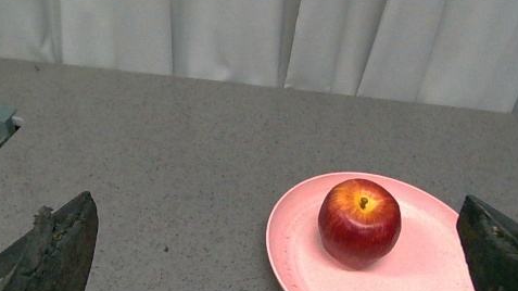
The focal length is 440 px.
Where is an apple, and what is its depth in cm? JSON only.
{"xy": [358, 212], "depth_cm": 40.8}
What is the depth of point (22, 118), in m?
0.638
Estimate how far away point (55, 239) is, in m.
0.080
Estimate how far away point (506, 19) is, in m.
0.651
